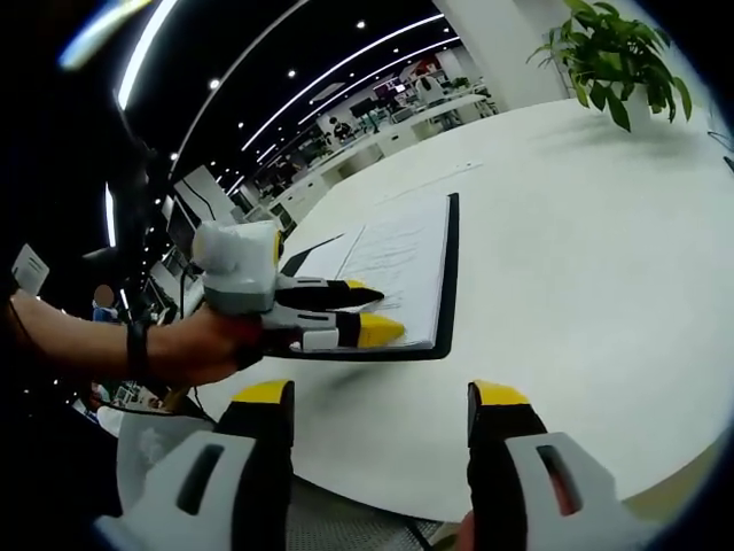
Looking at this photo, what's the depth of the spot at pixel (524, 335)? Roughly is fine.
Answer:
Somewhere near 17 centimetres.
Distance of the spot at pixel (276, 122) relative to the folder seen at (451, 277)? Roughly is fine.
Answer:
Just about 606 centimetres.
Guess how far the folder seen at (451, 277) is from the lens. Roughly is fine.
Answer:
Approximately 27 centimetres.
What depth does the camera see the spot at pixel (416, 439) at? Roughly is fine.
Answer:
16 centimetres, roughly.
